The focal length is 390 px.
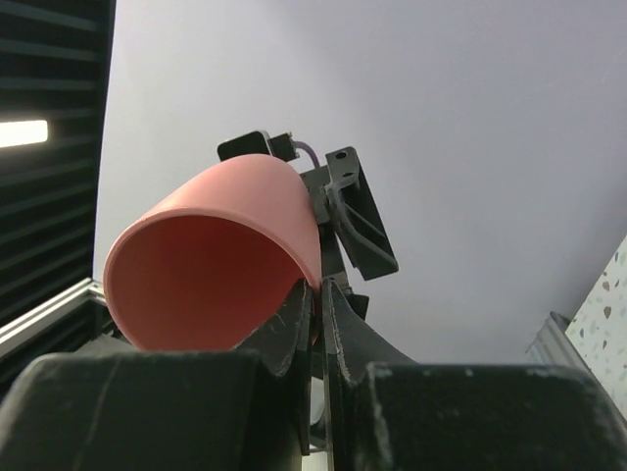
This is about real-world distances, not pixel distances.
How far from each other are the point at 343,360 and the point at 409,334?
2.379ft

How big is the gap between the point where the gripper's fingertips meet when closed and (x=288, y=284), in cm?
3.3

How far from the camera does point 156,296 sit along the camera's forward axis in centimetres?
15.3

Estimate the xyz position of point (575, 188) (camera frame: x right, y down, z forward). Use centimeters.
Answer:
(40.5, -8.4, 60.7)

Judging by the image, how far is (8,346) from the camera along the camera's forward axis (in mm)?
666

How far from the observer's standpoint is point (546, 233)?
0.64m

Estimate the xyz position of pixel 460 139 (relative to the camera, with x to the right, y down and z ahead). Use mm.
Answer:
(224, -163, 617)

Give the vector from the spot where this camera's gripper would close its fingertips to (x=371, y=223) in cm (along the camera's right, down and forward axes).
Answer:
(3.3, -2.9, 9.5)

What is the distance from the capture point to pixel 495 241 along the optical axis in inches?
26.10

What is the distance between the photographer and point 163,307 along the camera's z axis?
0.506 feet

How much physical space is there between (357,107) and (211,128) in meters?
0.27

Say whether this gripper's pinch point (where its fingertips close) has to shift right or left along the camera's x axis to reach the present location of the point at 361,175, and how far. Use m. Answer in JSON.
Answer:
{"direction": "right", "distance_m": 0.029}

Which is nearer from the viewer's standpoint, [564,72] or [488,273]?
[564,72]

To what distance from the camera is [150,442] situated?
0.03m

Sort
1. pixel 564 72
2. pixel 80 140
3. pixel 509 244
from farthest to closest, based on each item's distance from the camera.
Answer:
pixel 80 140 > pixel 509 244 > pixel 564 72

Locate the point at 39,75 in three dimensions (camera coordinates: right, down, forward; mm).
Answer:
(-1300, -767, 1758)

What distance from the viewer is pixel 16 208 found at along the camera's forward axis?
6.182 feet

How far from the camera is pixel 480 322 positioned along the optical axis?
0.72 metres

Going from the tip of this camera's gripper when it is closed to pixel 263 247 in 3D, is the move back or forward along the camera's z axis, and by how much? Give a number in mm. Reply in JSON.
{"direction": "forward", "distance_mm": 49}

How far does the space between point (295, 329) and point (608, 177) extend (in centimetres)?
68.4

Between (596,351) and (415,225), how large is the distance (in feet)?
1.07

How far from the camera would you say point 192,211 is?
0.12 m

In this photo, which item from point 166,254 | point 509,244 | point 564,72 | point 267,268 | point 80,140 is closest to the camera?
point 166,254

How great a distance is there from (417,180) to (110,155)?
589 mm

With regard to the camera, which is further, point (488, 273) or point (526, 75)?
point (488, 273)

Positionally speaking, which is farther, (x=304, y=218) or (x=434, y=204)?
(x=434, y=204)

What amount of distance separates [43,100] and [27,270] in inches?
35.96
